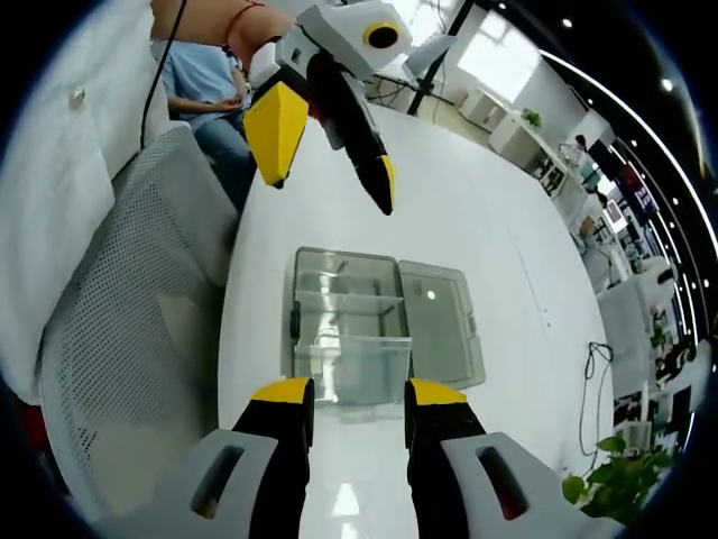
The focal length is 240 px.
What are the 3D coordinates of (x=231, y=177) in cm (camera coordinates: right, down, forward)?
(-50.8, -38.5, 79.0)

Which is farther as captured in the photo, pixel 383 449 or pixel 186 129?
pixel 383 449

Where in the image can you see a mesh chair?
(135, 337)

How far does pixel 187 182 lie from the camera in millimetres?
188

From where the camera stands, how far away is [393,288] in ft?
0.90

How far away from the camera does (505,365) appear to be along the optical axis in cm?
30.9

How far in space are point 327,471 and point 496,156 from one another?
42.68 inches

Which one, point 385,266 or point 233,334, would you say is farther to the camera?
point 385,266

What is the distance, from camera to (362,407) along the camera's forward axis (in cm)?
19.8

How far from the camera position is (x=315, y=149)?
0.40 meters

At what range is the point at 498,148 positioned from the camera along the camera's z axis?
283.4 centimetres

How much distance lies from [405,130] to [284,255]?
1.719 ft

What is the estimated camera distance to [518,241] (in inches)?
19.34

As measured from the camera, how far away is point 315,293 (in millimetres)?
235

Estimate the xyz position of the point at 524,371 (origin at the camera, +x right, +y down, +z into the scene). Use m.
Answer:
(0.287, 0.167, 0.316)

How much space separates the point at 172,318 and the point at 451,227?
1.465 feet

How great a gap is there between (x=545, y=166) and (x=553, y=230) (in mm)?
3445

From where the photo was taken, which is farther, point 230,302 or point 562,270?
point 562,270
